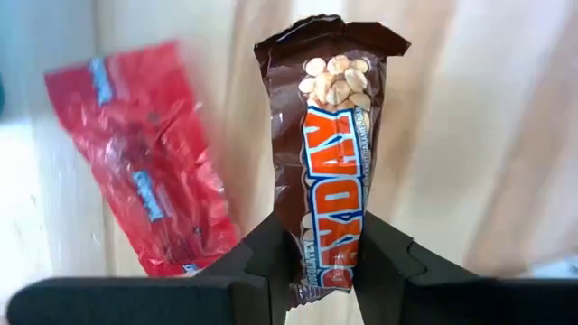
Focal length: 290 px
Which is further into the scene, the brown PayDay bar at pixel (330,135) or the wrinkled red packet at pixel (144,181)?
The wrinkled red packet
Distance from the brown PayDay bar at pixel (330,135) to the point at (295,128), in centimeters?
0.8 cm
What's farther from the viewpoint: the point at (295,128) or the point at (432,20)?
The point at (432,20)
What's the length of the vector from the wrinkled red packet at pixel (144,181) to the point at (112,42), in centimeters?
6.0 cm
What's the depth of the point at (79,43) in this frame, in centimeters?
12.2 cm
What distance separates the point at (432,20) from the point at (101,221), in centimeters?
18.4 cm
